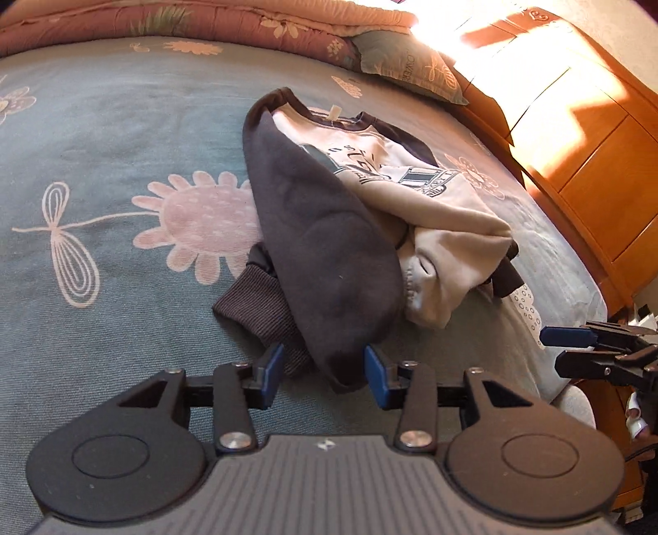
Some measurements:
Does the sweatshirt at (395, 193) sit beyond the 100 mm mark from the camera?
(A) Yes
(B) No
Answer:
(A) Yes
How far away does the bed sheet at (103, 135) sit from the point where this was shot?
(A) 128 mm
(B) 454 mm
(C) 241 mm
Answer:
(C) 241 mm
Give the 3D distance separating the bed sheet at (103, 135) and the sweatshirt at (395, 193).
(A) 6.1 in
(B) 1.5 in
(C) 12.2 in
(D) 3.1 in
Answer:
(C) 12.2 in
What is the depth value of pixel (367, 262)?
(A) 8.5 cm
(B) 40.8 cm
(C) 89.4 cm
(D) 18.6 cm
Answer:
(D) 18.6 cm
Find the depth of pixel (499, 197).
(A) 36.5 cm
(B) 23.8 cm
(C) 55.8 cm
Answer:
(C) 55.8 cm
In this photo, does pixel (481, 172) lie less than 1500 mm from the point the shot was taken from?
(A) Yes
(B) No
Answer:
(A) Yes
